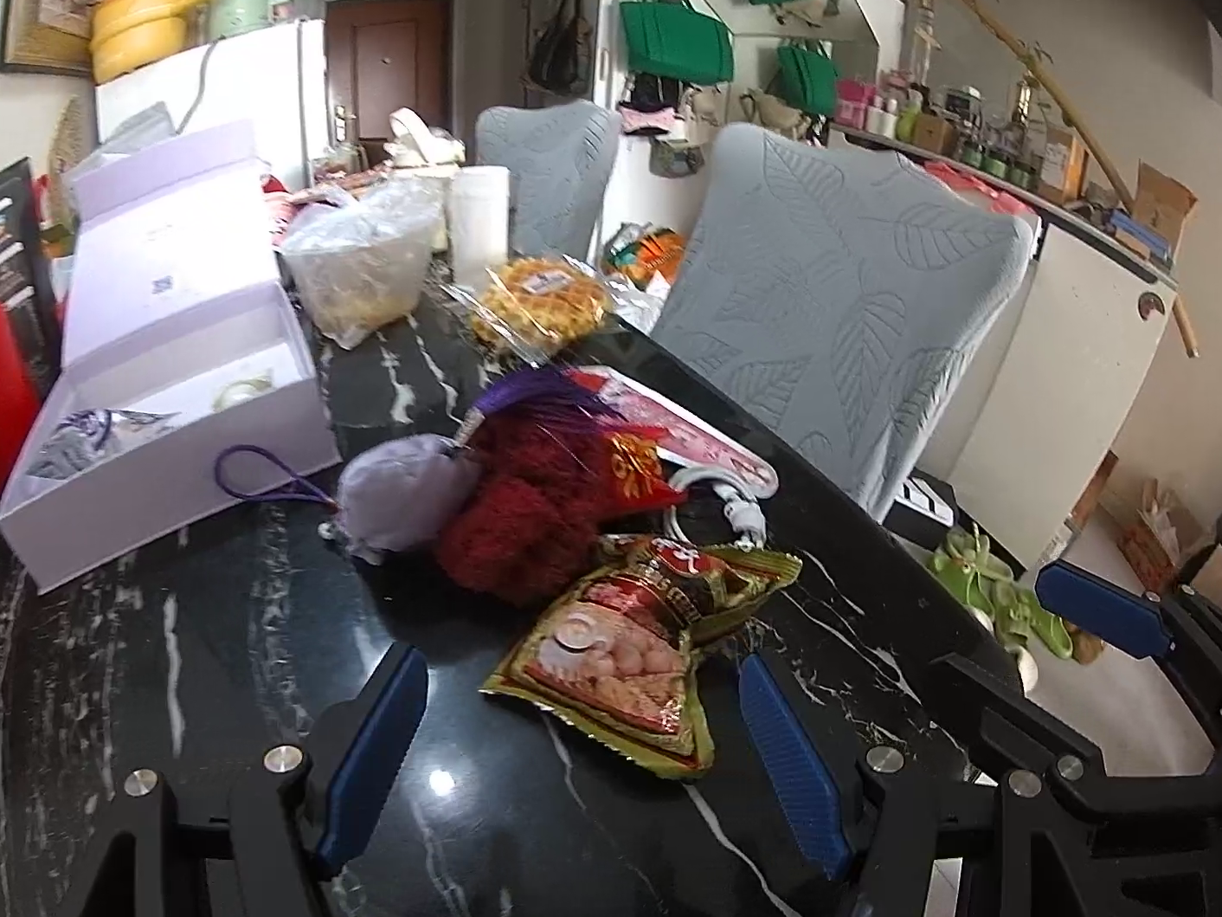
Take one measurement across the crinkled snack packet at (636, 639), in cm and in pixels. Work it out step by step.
True span ≈ 7.4 cm
Opposite edges: (591, 736), (682, 544)
Span in pixels = √((682 − 591)² + (736 − 544)²) = 212 px
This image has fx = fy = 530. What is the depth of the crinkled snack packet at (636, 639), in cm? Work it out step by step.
Depth = focal length × true span ÷ span in pixels = 530 × 7.4 ÷ 212 = 18.5 cm
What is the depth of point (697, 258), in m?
0.639
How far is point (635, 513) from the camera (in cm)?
24.6
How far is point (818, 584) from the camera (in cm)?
23.7
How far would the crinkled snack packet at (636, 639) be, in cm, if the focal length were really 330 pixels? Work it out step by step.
Depth = focal length × true span ÷ span in pixels = 330 × 7.4 ÷ 212 = 11.5 cm
